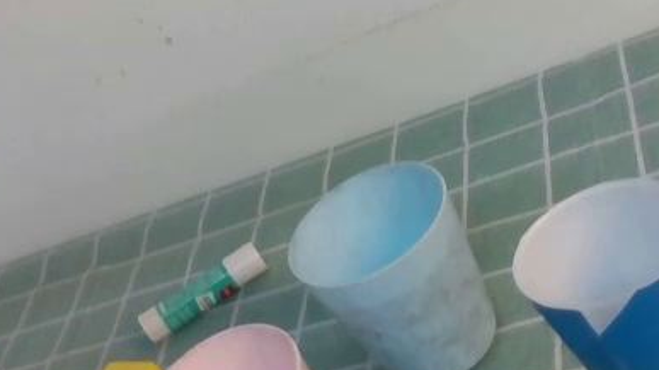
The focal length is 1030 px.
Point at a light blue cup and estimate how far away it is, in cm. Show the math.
Location: (380, 249)
Endpoints: (334, 190), (486, 350)
Span in the image = √((486 - 334)² + (350 - 190)²) = 221 px
True span ≈ 10.6 cm
Depth = focal length · true span / span in the image = 1030 · 10.6 / 221 = 49.4 cm
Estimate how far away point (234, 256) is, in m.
0.640
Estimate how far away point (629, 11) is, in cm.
61.7
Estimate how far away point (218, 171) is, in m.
0.739
